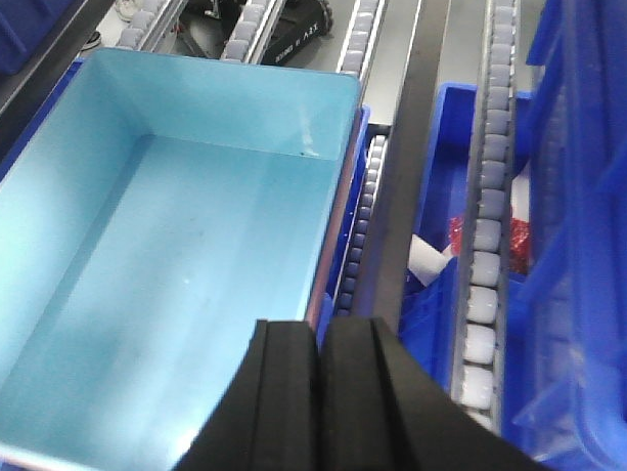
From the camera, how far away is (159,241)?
439 mm

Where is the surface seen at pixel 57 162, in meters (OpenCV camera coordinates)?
(-0.202, -0.058, 0.399)

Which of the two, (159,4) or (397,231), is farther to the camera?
(159,4)

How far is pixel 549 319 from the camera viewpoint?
36.1 centimetres

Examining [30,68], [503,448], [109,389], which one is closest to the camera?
[503,448]

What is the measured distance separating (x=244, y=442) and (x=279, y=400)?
11mm

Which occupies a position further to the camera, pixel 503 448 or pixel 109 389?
pixel 109 389

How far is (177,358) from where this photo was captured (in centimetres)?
38.4

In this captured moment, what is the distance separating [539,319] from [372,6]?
1.595 ft

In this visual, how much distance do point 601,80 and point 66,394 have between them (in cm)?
42.2

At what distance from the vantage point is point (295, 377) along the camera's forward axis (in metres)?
0.09

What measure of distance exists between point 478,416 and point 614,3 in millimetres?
310

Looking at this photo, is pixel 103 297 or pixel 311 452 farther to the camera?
pixel 103 297

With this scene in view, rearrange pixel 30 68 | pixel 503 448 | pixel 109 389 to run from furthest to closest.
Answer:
pixel 30 68, pixel 109 389, pixel 503 448

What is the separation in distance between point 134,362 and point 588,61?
14.93 inches

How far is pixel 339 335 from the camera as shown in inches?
4.23

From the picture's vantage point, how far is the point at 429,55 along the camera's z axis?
53.6cm

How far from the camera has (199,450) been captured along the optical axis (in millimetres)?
75

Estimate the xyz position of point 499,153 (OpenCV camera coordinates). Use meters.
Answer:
(0.197, -0.087, 0.532)

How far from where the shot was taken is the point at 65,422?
0.37 m

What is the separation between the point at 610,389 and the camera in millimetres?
217

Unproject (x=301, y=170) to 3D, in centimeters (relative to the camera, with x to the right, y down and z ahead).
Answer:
(-1.1, -6.1, 46.6)

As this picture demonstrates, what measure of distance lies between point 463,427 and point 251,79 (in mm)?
367
